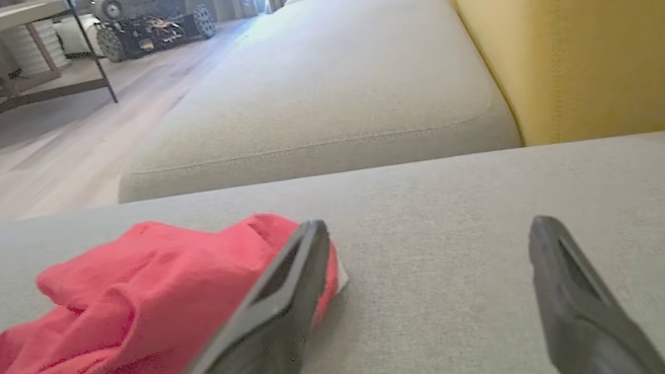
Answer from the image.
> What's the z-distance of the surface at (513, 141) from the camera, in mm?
651 millimeters
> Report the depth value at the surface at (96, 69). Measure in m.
3.209 meters
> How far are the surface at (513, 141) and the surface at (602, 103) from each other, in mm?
138 millimeters
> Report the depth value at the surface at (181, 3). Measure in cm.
340.0 centimeters
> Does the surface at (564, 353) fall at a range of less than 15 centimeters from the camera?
yes
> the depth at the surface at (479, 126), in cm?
64.2 centimeters
